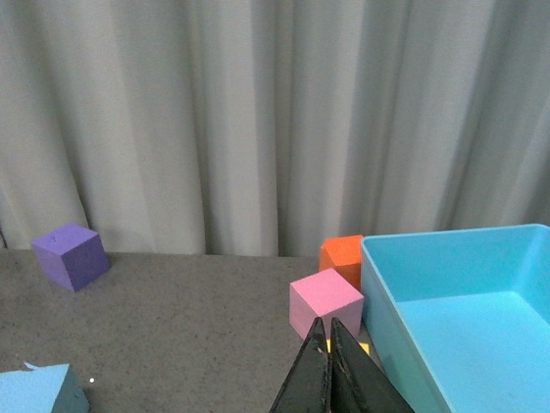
Input: Depth estimate for the purple cube near column 70, row 252, please. Report lengths in cm.
Output: 49 cm
Input: Estimate the purple cube near column 70, row 252's real width, not how big it looks in the image. Report lengths in cm.
Output: 8 cm
Input: What depth does the camera see the turquoise bin near column 481, row 316 at, in cm?
Output: 47 cm
Input: What distance is the pink cube near column 325, row 294 from the camera at, in cm?
Output: 41 cm
